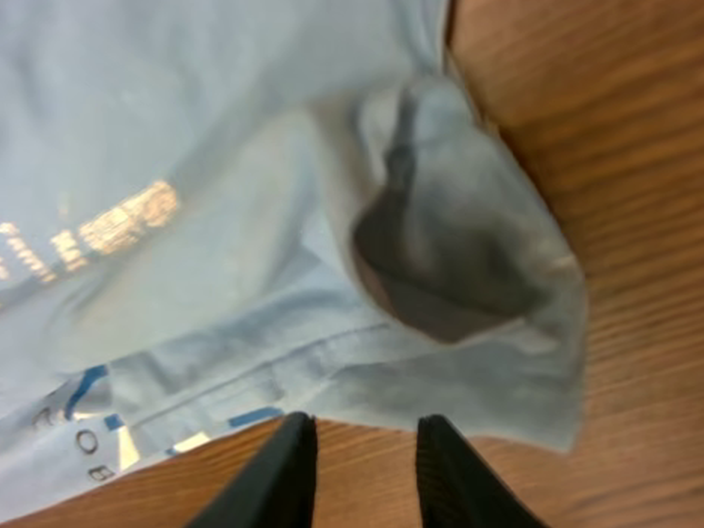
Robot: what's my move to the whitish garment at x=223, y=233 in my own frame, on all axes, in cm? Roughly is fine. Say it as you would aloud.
Five centimetres left; one centimetre up; nine centimetres forward.
